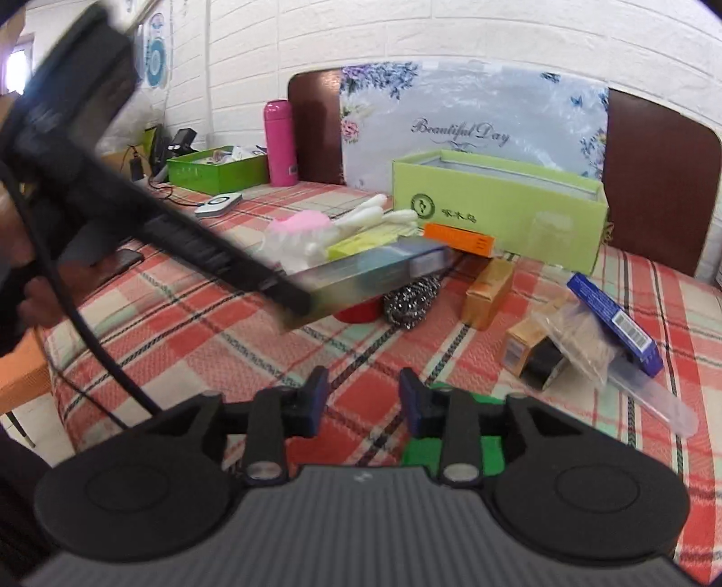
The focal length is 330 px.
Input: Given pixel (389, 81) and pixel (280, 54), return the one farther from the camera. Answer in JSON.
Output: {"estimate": "pixel (280, 54)"}
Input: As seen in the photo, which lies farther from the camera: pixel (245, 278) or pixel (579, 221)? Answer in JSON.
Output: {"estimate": "pixel (579, 221)"}
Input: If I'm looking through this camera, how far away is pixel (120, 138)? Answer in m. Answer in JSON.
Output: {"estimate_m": 0.920}
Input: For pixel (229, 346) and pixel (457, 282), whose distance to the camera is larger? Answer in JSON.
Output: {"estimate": "pixel (457, 282)"}
